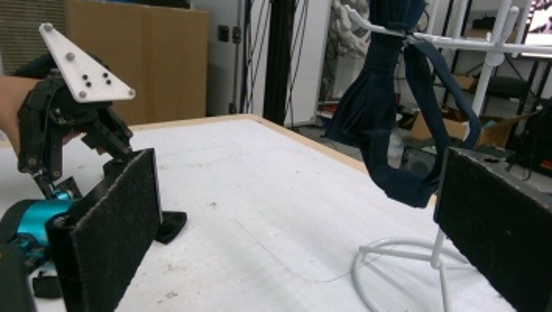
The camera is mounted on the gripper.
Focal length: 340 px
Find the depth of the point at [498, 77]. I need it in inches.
Maybe 106.6 in.

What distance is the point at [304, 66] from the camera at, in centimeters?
Estimated at 256.9 cm.

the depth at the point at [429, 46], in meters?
Estimated at 0.190 m.

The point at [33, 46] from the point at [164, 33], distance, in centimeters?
Estimated: 155.3 cm.

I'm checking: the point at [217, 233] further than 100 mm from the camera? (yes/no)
Yes

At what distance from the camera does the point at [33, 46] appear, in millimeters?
The point at [33, 46] sits about 2646 mm away.

